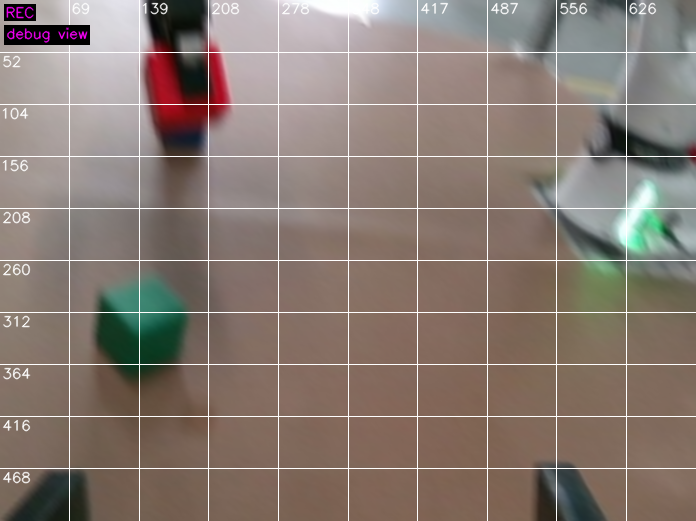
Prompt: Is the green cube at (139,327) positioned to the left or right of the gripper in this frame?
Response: left

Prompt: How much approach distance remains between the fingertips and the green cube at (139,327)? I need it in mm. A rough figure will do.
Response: 394

